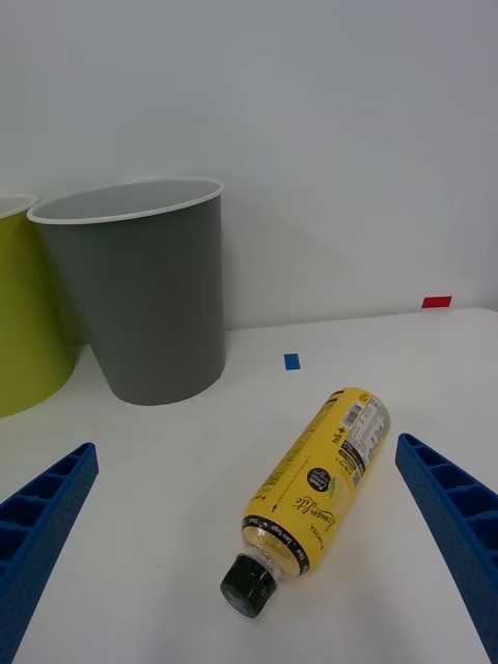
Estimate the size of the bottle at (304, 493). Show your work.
Real size: about 20.6 cm
Edge pixels: (241, 612), (360, 389)
Apparent size = sqrt((360 - 241)^2 + (612 - 389)^2) = 253 px
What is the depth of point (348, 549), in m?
0.314
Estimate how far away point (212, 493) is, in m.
0.372
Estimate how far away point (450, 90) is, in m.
0.483
